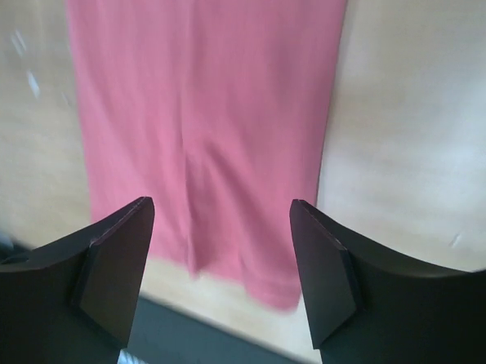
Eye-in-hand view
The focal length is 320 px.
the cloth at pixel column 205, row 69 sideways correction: left: 1.3 cm
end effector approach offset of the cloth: 13.1 cm
